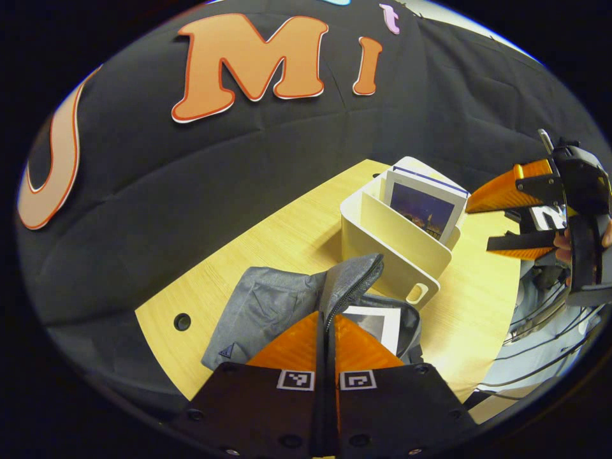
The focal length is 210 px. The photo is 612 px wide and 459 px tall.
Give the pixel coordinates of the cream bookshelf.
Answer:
(391,245)

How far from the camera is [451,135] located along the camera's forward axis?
835 mm

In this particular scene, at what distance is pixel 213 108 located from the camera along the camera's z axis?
0.938ft

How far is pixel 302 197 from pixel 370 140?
46.7cm

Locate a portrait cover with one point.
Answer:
(382, 322)

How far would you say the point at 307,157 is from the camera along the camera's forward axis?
1.956 ft

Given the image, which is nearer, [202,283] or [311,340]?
[311,340]

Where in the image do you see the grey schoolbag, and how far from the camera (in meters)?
(269, 306), 0.379 meters

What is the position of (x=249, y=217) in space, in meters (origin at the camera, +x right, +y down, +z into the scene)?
(-0.165, -0.039, 0.578)

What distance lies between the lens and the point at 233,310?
37.5cm

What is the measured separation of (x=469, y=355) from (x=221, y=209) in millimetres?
704

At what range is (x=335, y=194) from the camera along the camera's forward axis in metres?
0.706

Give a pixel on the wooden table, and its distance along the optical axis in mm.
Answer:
(296, 236), 571 mm

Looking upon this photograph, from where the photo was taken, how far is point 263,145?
1.462 ft

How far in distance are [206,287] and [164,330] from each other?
190mm

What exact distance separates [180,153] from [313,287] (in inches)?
15.97

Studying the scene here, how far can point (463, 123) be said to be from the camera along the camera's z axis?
75.9 centimetres

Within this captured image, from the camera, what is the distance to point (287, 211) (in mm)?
657

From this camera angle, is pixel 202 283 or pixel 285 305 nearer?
pixel 285 305

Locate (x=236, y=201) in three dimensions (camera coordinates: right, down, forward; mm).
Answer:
(-181, -83, 501)

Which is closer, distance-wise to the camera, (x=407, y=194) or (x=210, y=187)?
(x=407, y=194)
